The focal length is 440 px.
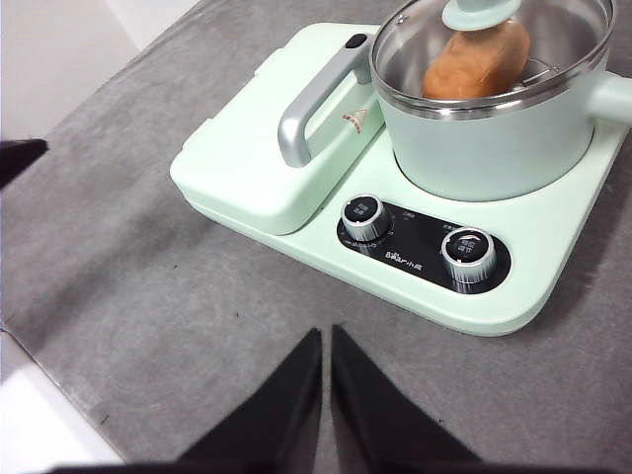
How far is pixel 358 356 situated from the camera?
103 mm

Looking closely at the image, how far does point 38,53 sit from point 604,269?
1.357 meters

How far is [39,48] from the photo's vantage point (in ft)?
3.810

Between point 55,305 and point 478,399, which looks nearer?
point 478,399

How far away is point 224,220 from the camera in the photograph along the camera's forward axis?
16.89 inches

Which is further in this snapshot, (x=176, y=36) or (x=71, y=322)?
(x=176, y=36)

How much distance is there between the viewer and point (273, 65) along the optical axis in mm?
491

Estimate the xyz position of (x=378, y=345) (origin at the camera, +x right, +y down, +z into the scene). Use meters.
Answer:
(0.043, 0.087, 0.352)

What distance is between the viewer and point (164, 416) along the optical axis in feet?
1.240

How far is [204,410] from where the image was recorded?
1.209 feet

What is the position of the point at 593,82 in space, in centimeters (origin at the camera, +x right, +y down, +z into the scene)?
(16.5, -9.3, 27.2)

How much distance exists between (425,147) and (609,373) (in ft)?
0.624

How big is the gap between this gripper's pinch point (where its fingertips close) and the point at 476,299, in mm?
193

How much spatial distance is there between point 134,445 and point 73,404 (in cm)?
9.1

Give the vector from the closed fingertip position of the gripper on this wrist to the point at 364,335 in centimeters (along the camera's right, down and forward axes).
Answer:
(3.2, 5.1, 23.8)

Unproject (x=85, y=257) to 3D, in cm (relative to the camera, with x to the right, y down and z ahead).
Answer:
(-29.0, 2.6, 54.5)

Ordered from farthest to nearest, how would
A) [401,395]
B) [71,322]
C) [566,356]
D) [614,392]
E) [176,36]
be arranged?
1. [176,36]
2. [71,322]
3. [566,356]
4. [614,392]
5. [401,395]

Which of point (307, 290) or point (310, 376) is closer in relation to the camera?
point (310, 376)

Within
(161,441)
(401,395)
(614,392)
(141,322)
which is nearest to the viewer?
(401,395)

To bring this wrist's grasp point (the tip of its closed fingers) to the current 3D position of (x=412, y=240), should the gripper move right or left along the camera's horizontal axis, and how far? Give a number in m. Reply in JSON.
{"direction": "right", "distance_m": 0.065}

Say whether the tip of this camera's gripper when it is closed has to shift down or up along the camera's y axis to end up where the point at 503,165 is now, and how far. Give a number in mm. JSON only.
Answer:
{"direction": "up", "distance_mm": 77}

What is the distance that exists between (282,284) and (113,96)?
1.924 feet

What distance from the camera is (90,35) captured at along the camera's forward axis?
1.272 m

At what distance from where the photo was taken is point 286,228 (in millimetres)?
371

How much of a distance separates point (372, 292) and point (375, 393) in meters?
0.255

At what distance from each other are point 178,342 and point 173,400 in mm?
55

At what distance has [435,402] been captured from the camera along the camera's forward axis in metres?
0.312
